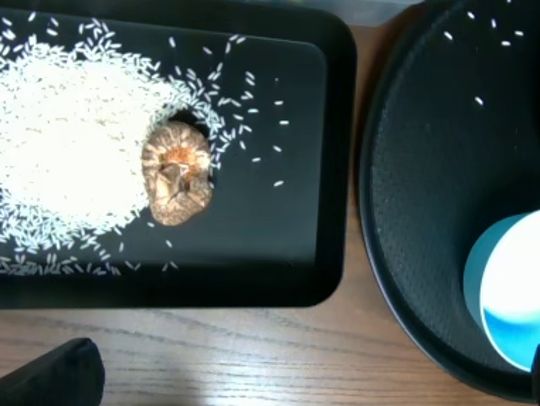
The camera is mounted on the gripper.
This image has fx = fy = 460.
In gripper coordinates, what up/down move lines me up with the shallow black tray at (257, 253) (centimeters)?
10.6 centimeters down.

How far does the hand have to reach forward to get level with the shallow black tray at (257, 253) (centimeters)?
Approximately 20.4 centimeters.

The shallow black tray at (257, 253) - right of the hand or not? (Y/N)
N.

